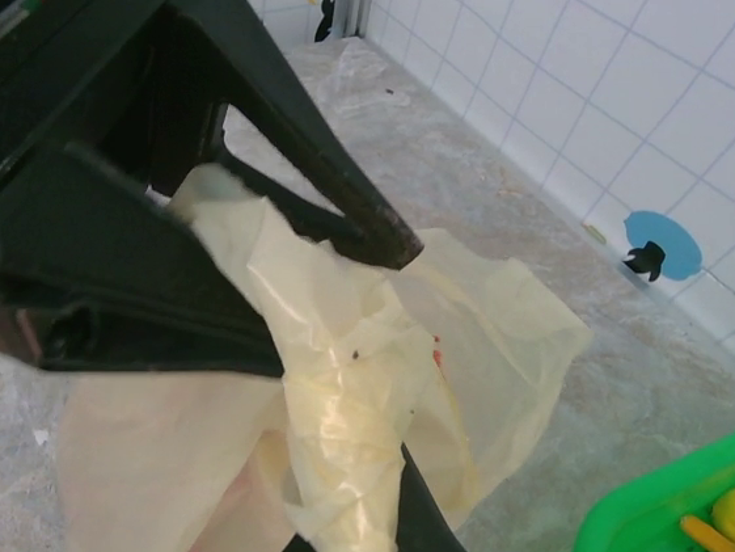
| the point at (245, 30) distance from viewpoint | 11 cm |
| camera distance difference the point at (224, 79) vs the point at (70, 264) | 3 cm |
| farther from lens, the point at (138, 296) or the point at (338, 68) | The point at (338, 68) |
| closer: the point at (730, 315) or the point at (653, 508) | The point at (653, 508) |
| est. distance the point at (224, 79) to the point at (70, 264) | 5 cm |
